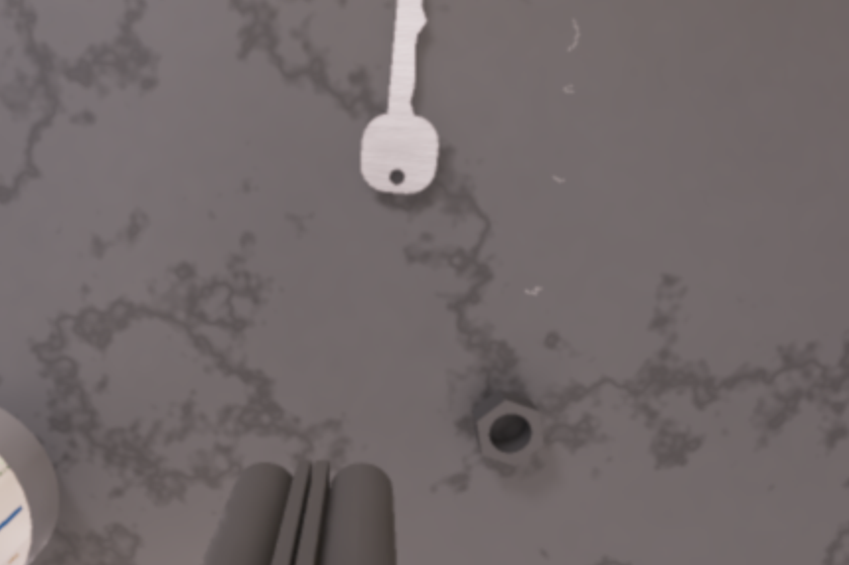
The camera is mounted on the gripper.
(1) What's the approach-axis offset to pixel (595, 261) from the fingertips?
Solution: approx. 6.4 centimeters
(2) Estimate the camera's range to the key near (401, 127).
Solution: approx. 14.8 centimeters
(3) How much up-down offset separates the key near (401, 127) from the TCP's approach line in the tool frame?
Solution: up 6.4 centimeters
